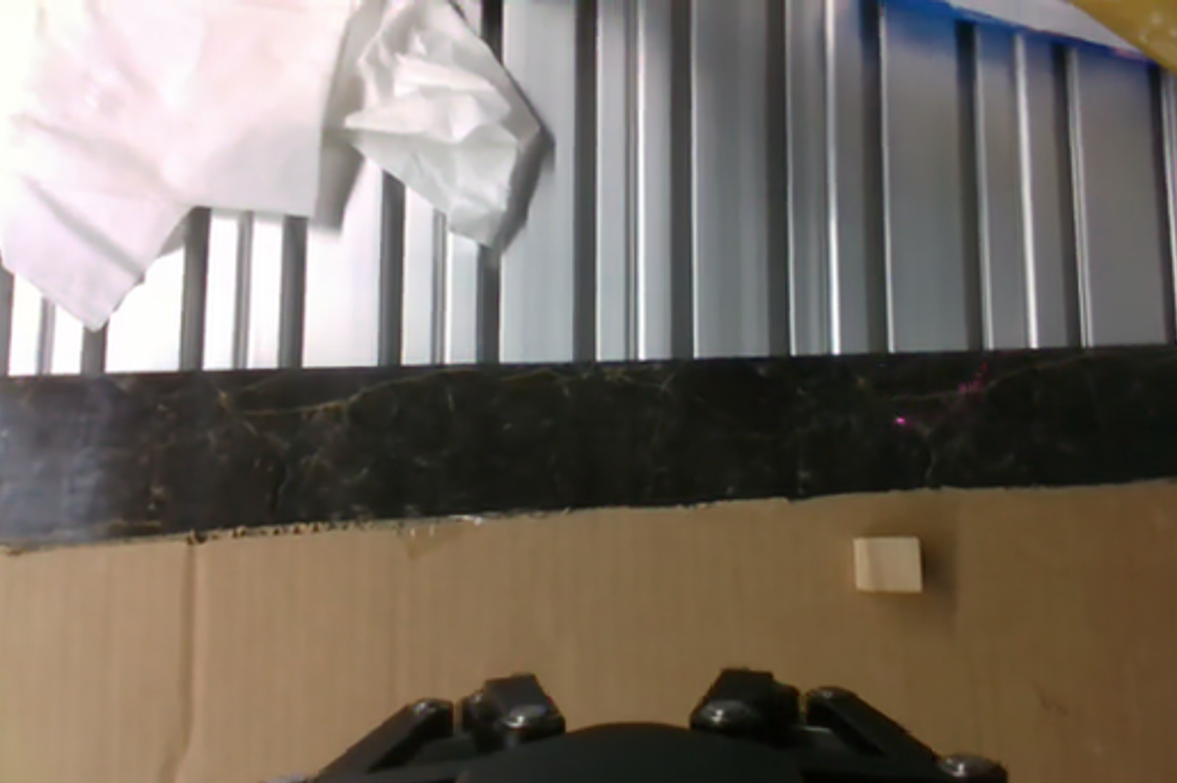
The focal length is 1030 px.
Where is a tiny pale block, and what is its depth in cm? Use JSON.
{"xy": [891, 564], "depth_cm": 38.2}
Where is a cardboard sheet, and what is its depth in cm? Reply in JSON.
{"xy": [479, 619], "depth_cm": 39.9}
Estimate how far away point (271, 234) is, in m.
0.426
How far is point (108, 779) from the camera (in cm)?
39.0
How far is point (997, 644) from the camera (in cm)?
39.7
